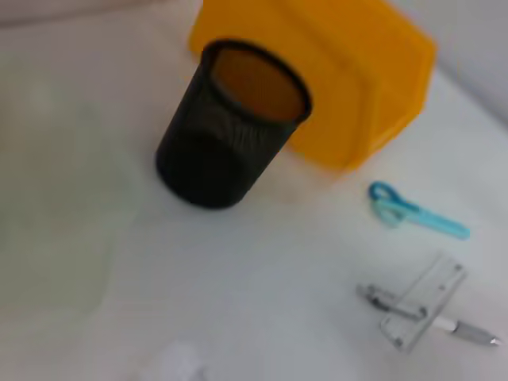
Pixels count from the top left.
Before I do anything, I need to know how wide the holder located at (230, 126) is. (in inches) 3.1 inches
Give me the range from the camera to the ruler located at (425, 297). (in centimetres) 41.4 centimetres
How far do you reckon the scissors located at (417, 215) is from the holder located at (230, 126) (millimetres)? 249 millimetres
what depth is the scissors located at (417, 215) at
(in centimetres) 47.7 centimetres
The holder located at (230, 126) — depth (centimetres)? 31.4 centimetres
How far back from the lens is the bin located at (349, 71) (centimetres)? 38.4 centimetres
